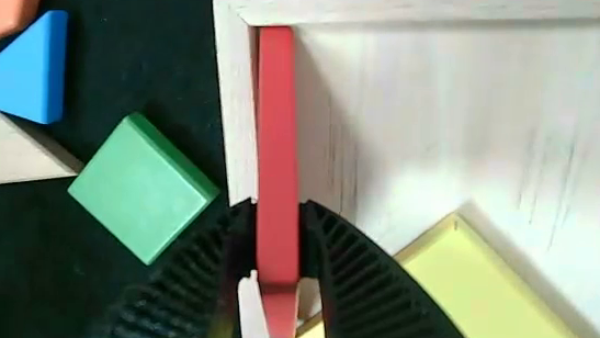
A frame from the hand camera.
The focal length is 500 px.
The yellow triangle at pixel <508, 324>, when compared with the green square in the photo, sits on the right.
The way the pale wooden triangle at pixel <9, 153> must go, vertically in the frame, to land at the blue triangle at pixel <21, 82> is up.
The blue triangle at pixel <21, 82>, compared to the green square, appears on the left side in the image.
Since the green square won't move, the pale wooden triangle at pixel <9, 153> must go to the right in the image to meet it.
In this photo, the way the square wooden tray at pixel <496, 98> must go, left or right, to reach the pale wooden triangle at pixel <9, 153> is left.
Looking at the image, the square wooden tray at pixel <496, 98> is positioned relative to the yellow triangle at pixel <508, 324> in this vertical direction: up.
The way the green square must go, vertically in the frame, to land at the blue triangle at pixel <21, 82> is up.
